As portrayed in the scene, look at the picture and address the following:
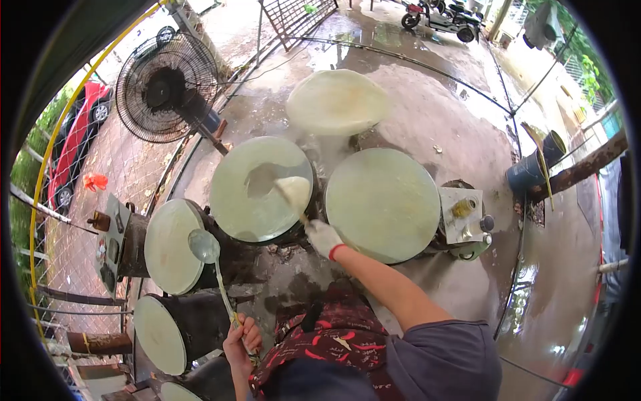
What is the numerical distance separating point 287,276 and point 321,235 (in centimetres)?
95.1

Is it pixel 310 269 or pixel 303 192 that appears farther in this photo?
pixel 310 269

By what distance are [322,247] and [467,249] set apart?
3.941ft

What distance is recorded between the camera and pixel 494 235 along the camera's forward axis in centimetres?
136.6

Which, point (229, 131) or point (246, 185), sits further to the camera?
point (229, 131)

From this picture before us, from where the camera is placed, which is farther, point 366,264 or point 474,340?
point 366,264

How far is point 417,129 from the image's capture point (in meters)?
1.713

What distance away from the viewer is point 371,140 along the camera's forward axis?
1689mm

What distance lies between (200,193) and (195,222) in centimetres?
110.9

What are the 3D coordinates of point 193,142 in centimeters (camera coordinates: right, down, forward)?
(-139.2, -66.7, 182.9)

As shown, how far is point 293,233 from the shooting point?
66.3cm

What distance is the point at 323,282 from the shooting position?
1.317 metres

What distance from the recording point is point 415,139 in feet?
5.505

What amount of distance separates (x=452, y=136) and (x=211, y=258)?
7.141ft

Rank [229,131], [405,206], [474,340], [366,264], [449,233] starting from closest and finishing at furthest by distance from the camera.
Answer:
[474,340] < [366,264] < [405,206] < [449,233] < [229,131]

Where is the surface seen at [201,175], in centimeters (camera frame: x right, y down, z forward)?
(-111.3, -26.3, 163.8)

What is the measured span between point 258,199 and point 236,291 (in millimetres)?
1028

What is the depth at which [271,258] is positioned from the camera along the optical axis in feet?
4.562

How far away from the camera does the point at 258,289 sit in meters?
1.335

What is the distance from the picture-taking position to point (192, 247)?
447 mm

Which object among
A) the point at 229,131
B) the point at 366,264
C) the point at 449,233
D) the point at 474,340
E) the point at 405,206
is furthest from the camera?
the point at 229,131

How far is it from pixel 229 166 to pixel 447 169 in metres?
1.714

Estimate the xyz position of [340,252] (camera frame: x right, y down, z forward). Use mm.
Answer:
(44, 116, 483)
